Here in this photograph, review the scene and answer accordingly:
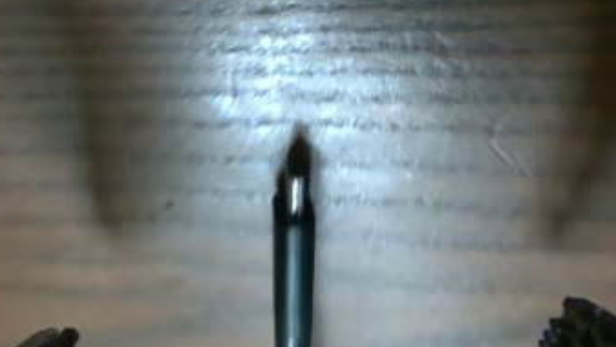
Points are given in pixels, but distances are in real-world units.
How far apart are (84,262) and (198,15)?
59 millimetres

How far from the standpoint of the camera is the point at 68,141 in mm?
96

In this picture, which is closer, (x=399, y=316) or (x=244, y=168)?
(x=244, y=168)

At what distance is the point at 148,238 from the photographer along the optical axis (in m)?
0.11

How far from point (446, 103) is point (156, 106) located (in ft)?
0.14

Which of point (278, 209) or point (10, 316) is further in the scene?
point (10, 316)

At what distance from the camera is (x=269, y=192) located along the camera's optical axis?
3.99 inches

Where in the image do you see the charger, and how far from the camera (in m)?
(297, 305), 0.114 m

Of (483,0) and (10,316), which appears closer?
(483,0)

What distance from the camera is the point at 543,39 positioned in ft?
0.27

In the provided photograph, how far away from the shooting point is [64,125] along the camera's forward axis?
0.09 metres

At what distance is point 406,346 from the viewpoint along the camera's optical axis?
12.7 centimetres

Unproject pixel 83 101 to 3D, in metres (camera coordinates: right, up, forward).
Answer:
(-0.035, 0.011, 0.091)

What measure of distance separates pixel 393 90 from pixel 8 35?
0.186 feet

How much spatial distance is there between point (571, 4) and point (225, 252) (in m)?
0.07

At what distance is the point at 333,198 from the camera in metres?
0.10

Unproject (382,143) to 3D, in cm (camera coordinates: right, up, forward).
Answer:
(1.2, 0.5, 9.4)

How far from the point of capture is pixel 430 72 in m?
0.09
